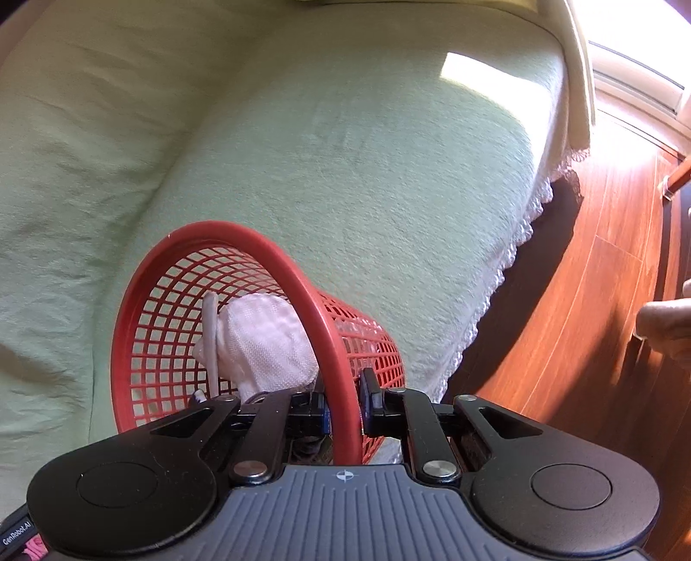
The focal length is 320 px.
So how far away from us is pixel column 112, row 162 in this picture?
Roughly 44.6 cm.
how far is it pixel column 267, row 198 to pixel column 603, row 169
Roughly 75.5 cm.
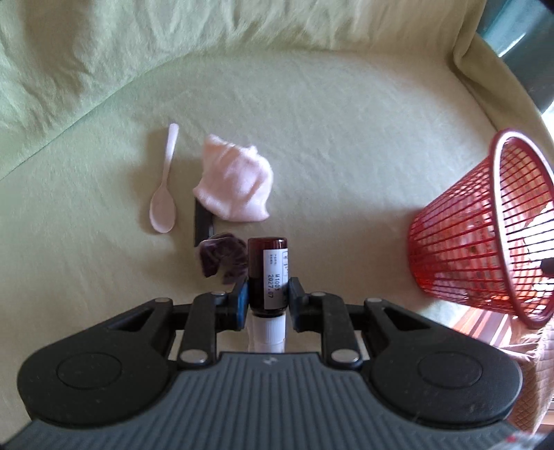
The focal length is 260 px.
So how far away from us is pixel column 426, row 209 in this picture?
Roughly 30.4 cm.
how far is it pixel column 220, row 250 to pixel column 100, row 334
Roughly 19.6 cm.
